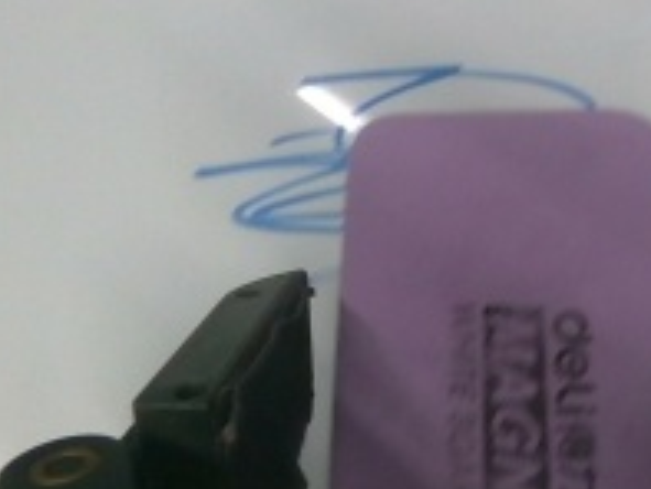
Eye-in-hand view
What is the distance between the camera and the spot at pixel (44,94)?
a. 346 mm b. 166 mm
b

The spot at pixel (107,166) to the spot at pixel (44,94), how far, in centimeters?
2.5 cm

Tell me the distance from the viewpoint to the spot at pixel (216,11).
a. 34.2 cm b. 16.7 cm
b

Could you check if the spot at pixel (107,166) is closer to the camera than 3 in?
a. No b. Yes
a

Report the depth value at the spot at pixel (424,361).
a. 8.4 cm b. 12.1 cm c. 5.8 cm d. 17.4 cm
a

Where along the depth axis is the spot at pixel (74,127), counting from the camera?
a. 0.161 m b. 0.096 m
a

